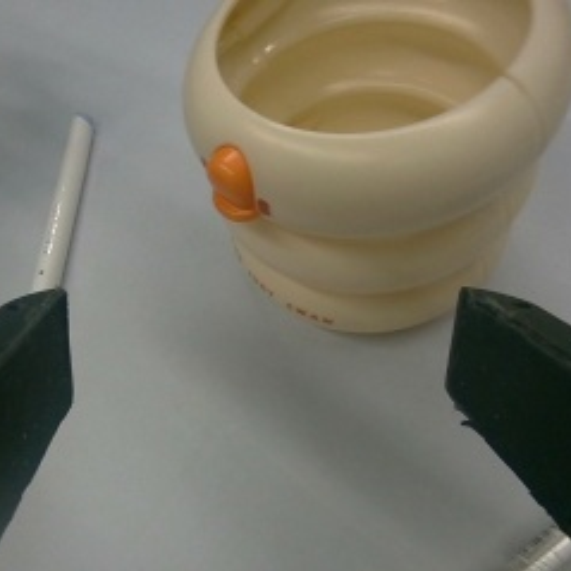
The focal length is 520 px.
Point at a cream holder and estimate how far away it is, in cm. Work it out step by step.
Location: (376, 156)
Endpoints: (206, 167), (536, 167)
Apparent span = 536 - 206 = 330 px
Physical span ≈ 7.9 cm
Depth = focal length * physical span / apparent span = 520 * 7.9 / 330 = 12.4 cm
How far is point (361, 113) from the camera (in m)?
0.18
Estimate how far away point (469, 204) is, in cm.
12.4
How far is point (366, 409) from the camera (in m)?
0.18
